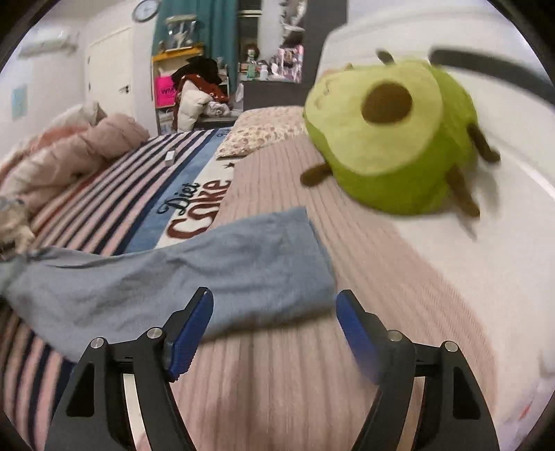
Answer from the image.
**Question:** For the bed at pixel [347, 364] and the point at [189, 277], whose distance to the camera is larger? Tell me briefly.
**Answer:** The point at [189, 277] is farther.

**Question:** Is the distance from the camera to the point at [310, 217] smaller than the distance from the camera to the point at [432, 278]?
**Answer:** no

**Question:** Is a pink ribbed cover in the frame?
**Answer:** yes

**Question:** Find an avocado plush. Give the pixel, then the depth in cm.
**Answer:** [389, 139], 23.8 cm

